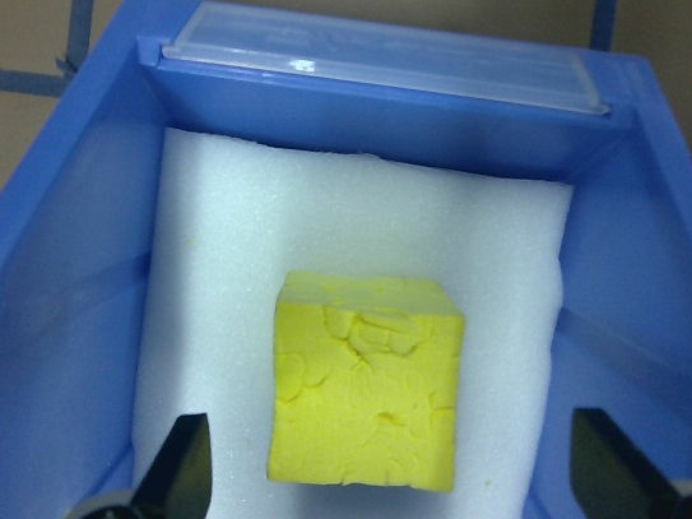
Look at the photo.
1. Let's figure out how wide the yellow block seen at (x=367, y=379) is.
6 cm.
2. How far into the scene is the blue bin seen at (x=31, y=288), counting from the camera?
16 cm.
